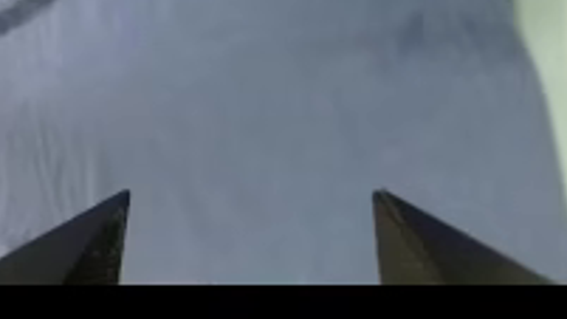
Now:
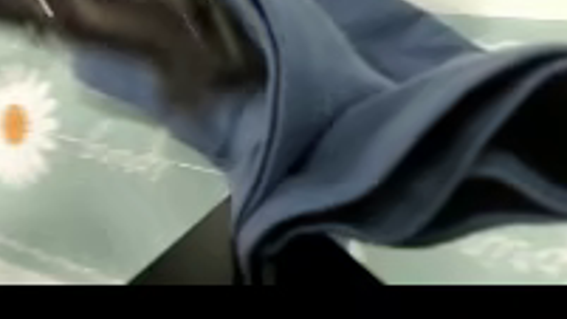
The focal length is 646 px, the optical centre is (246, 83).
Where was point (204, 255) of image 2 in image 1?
on the gripper
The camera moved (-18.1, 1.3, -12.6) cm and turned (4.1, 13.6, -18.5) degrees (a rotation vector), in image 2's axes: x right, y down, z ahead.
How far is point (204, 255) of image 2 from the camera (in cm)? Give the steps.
Same point in image 1: it moves with the camera, so can't triangulate
Depth ≈ 14.5 cm
